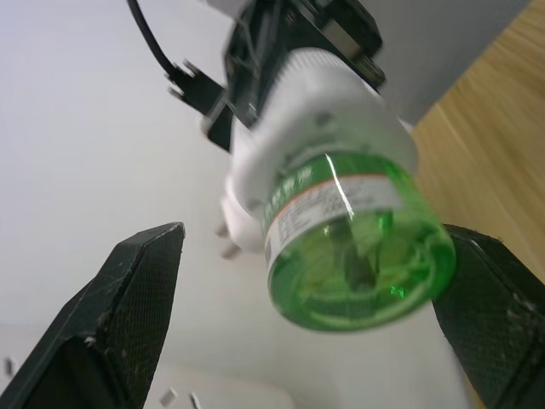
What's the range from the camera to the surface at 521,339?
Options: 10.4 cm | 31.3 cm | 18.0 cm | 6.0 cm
6.0 cm
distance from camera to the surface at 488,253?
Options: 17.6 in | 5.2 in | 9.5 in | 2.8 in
2.8 in
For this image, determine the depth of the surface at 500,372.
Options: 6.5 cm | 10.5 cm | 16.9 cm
6.5 cm
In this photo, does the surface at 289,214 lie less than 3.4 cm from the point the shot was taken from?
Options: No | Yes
No
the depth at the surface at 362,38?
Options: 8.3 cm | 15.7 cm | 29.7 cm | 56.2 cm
15.7 cm
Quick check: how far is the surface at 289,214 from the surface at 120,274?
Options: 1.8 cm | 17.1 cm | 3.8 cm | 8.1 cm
3.8 cm
